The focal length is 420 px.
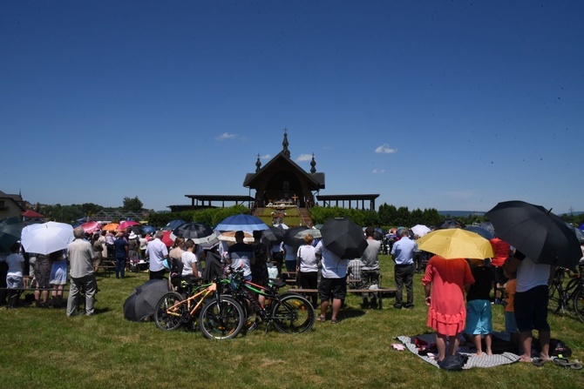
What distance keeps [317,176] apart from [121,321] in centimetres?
5464

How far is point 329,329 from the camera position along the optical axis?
773cm

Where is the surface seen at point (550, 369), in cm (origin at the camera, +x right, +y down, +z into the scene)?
(338, 229, 555)

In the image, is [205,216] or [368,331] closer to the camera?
[368,331]

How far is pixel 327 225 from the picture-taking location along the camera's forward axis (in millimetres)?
8375

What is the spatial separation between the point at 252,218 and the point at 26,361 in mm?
5438

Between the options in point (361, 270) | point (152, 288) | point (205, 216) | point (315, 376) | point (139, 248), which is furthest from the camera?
point (205, 216)

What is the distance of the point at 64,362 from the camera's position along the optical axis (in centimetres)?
598

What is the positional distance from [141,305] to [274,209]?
3505 centimetres

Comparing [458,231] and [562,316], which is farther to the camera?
[562,316]

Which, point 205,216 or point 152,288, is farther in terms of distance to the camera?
point 205,216

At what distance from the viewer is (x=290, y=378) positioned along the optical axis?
5.43 m

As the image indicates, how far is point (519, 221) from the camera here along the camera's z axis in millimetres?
5496

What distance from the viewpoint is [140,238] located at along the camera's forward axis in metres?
18.0

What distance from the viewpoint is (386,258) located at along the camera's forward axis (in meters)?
22.0

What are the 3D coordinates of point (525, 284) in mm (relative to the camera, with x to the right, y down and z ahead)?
(3145, 1211, 5730)

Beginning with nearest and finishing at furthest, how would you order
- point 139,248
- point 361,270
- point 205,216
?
point 361,270 → point 139,248 → point 205,216

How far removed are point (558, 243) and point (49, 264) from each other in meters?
9.75

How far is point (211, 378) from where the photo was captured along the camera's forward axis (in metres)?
5.38

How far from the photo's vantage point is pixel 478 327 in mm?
5969

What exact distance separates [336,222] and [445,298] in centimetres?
325

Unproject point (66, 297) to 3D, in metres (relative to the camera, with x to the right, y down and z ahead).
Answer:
(-5.54, 2.53, 10.44)

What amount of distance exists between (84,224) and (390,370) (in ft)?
59.1
